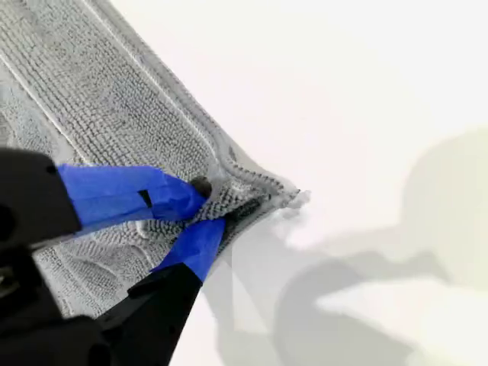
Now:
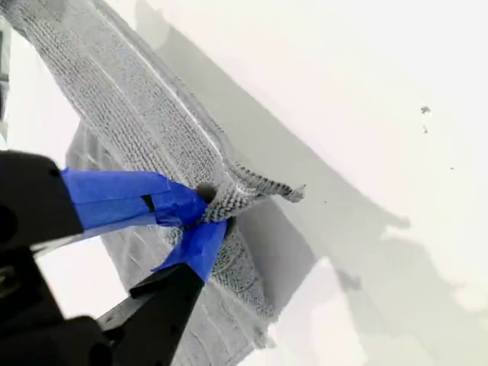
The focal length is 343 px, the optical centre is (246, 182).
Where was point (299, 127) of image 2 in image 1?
out of view
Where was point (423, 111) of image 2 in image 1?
out of view
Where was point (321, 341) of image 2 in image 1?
[312, 221]
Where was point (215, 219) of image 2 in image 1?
moved
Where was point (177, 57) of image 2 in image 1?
out of view
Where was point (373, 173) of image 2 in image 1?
out of view
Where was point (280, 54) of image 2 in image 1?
out of view
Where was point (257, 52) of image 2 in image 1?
out of view
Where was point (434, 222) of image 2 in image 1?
out of view
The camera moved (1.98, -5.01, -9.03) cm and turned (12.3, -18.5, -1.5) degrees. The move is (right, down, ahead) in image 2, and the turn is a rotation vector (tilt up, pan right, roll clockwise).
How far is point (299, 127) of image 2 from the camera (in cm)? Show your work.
Same point in image 1: out of view, so can't triangulate
Depth ≈ 19.5 cm
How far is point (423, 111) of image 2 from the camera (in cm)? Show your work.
Same point in image 1: out of view, so can't triangulate
Depth ≈ 15.2 cm
